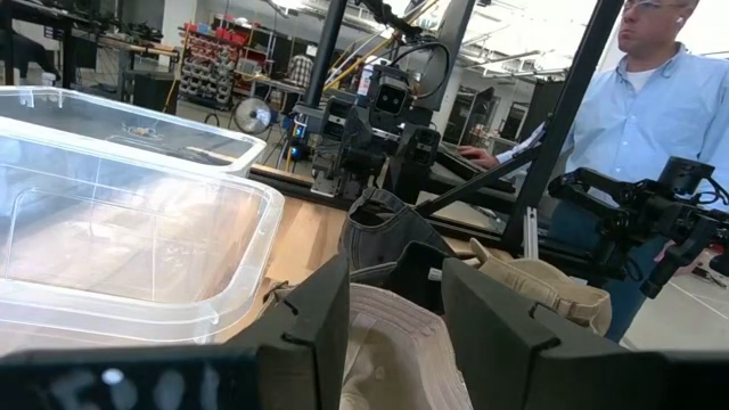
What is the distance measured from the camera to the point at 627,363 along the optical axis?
0.042 meters

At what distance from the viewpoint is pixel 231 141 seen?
0.482 meters

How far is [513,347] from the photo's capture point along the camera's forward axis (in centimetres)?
6.7

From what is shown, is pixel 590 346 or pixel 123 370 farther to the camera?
pixel 590 346

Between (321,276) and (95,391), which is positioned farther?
(321,276)

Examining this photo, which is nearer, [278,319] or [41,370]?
[41,370]

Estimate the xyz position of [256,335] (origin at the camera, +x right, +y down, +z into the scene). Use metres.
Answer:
(-0.018, 0.021, 0.061)

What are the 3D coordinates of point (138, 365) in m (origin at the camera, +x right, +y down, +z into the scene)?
(-0.022, 0.015, 0.035)

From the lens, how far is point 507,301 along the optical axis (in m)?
0.077

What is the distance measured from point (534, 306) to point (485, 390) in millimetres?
21

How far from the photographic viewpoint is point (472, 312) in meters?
0.083

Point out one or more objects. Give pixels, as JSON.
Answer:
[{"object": "person", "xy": [649, 114]}]

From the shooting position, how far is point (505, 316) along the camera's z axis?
71mm

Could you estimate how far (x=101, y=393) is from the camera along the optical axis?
36mm

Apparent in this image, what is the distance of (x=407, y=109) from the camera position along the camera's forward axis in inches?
24.15
